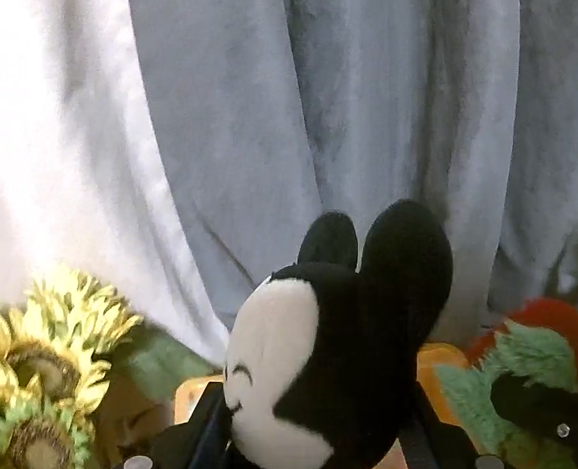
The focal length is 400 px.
Query: Depth estimate for the surface at column 193, row 232, please.
(A) 427 millimeters
(B) 870 millimeters
(C) 610 millimeters
Result: A
Query: Checking: how far is the mouse plush at pixel column 317, row 367 from my camera right now?
(A) 82 millimeters
(B) 18 millimeters
(C) 9 millimeters
(D) 39 millimeters
Result: A
Query: What distance separates the surface at column 255, row 103 from the mouse plush at pixel column 317, row 367?
(A) 251 millimeters
(B) 542 millimeters
Result: A
Query: Camera distance of the surface at column 270, row 176?
(A) 121 millimeters
(B) 75 millimeters
(C) 317 millimeters
(D) 196 millimeters
Result: C
Query: What is the true 3D distance from the surface at column 311, row 182 to the surface at column 270, row 176?
(A) 13 millimeters
(B) 21 millimeters
(C) 8 millimeters
(D) 34 millimeters
Result: D
Query: distance from camera to the surface at column 255, row 103?
(A) 413 millimeters
(B) 294 millimeters
Result: B
